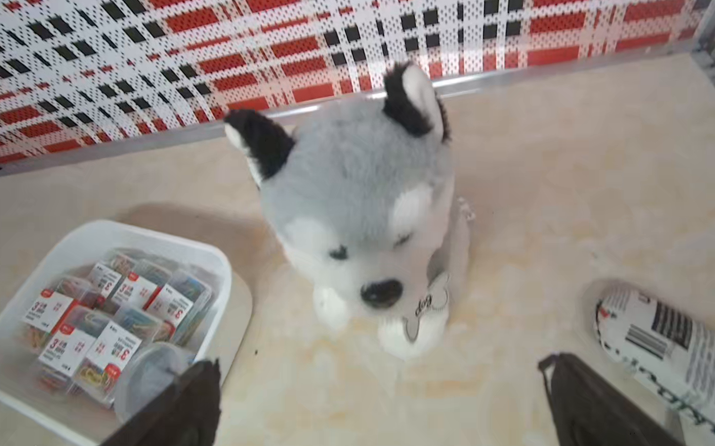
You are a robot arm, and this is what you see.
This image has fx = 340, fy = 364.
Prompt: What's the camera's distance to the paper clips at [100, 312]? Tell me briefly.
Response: Its depth is about 39 centimetres.

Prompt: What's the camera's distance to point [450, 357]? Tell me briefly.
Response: Its depth is about 31 centimetres.

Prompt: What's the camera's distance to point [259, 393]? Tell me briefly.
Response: Its depth is about 34 centimetres.

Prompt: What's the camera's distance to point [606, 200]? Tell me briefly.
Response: Its depth is about 34 centimetres.

